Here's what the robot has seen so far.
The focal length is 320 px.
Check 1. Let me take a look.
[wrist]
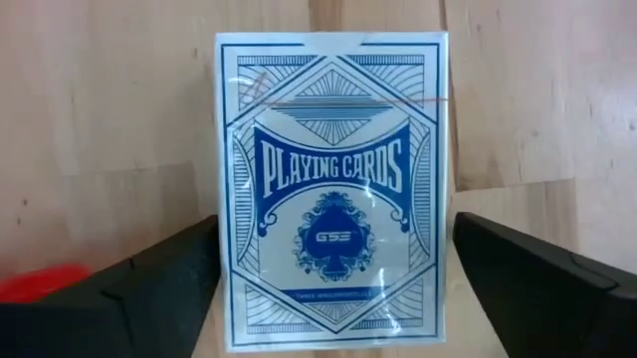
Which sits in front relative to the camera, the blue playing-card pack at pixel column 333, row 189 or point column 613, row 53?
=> The blue playing-card pack at pixel column 333, row 189, by the look of it.
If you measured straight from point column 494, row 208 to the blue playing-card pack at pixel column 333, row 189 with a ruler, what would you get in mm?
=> Somewhere around 60 mm.
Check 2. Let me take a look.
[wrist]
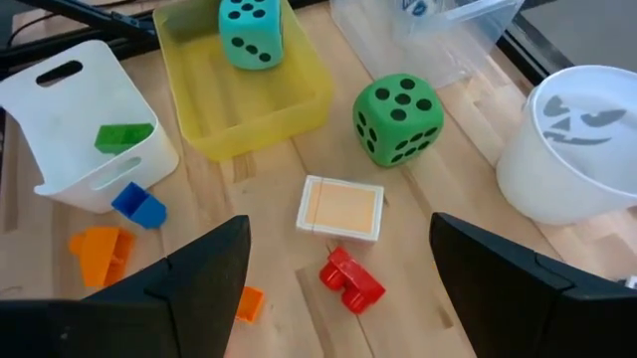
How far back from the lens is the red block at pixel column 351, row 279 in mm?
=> The red block at pixel column 351, row 279 sits about 318 mm away.
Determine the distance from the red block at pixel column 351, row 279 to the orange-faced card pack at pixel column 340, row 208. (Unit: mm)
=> Straight line: 80 mm.
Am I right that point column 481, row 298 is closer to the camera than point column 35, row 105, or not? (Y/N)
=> Y
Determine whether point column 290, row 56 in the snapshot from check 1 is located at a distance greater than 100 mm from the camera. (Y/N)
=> N
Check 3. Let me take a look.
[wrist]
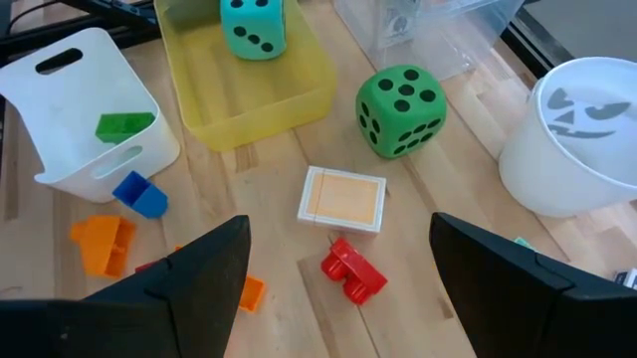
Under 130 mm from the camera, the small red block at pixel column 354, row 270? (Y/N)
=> N
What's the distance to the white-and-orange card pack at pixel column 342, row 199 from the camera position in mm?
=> Maybe 364 mm.
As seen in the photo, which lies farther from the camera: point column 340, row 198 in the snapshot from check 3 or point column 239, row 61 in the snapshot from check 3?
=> The more distant is point column 239, row 61 in the snapshot from check 3.
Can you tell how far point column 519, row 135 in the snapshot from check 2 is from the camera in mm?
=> Looks like 330 mm.
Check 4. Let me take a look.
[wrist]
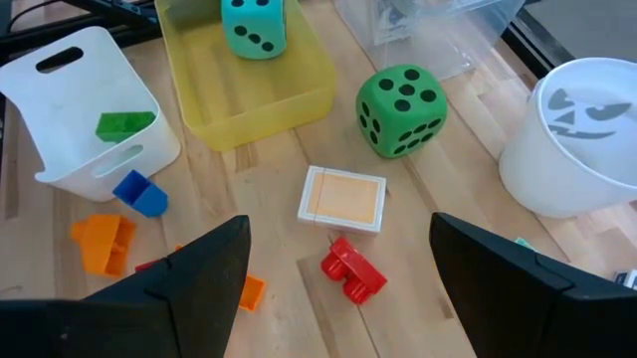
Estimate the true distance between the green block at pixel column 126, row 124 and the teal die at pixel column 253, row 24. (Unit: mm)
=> approx 203 mm
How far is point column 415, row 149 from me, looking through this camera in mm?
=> I'd estimate 402 mm.
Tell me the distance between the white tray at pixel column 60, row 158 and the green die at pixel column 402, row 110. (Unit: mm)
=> Close to 404 mm.
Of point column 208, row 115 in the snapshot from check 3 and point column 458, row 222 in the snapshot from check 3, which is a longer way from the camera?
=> It would be point column 208, row 115 in the snapshot from check 3.
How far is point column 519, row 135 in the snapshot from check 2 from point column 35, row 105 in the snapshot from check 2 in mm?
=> The distance is about 580 mm.
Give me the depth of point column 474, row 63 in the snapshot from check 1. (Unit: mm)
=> Close to 103 mm.
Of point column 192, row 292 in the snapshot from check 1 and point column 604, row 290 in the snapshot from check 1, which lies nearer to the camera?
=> That would be point column 604, row 290 in the snapshot from check 1.
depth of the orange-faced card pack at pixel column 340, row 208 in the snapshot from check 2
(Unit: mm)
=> It's about 365 mm away.
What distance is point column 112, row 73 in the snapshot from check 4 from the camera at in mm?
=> Point column 112, row 73 in the snapshot from check 4 sits about 459 mm away.
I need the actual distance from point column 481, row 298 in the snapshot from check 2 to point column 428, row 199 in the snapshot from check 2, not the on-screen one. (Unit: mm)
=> Approximately 320 mm.
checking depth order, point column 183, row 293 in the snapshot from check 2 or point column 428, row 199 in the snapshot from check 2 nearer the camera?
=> It looks like point column 183, row 293 in the snapshot from check 2 is nearer.
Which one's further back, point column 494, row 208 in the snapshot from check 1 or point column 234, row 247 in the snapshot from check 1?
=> It would be point column 494, row 208 in the snapshot from check 1.
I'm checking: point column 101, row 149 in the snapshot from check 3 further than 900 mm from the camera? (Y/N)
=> N
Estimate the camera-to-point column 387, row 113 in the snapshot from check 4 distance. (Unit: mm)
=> Roughly 341 mm.
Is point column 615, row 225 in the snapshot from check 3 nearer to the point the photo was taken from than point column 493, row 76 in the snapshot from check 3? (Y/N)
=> Y
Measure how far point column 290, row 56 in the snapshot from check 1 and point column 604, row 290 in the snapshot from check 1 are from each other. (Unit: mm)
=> That's roughly 81 mm.
